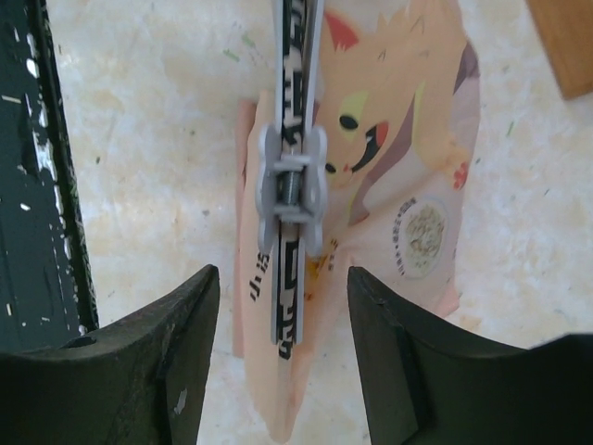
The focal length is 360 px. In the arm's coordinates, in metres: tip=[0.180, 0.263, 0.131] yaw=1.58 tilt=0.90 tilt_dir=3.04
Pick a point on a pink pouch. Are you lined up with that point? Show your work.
Pink pouch: pixel (398, 95)
Spot straight below the gripper: (287, 274)
Offset right in the image ≈ 0.064 m
Offset up in the image ≈ 0.091 m
Image right, in the arm's axes = (cos(yaw), sin(yaw)) = (cos(1.58), sin(1.58)) = (-0.009, 1.000)
Image up, in the arm's axes = (-sin(yaw), cos(yaw)) = (-1.000, -0.009)
Move = offset right × image right + offset up × image up = 0.064 × (-0.009, 1.000) + 0.091 × (-1.000, -0.009) = (-0.092, 0.063) m
Goal = tip + move = (0.180, 0.263) + (-0.092, 0.063) = (0.088, 0.326) m
Length of the move = √((-0.092)² + 0.063²) = 0.112 m
Lined up (within 0.02 m)? 0.112 ≥ 0.02, so no
